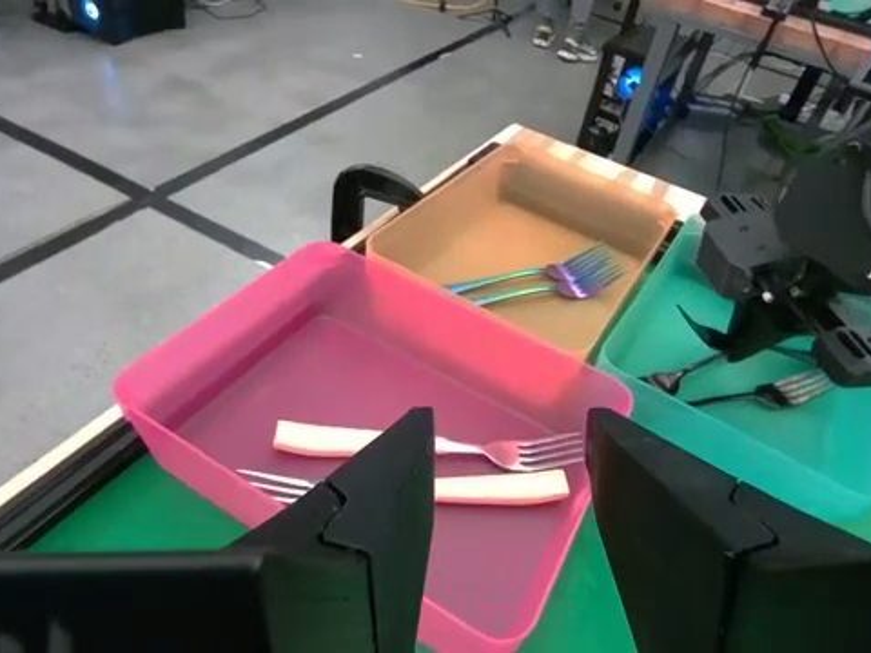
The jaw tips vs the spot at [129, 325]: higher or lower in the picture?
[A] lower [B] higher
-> A
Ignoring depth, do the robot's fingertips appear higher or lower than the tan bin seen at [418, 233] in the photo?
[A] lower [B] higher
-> A
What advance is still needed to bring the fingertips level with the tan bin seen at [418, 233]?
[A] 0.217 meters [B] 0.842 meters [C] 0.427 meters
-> C
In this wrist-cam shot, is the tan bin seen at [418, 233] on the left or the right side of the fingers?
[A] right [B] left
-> B
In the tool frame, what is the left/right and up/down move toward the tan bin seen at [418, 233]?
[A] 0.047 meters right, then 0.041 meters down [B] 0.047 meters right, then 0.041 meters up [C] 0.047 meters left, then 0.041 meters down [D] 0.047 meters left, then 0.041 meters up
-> C
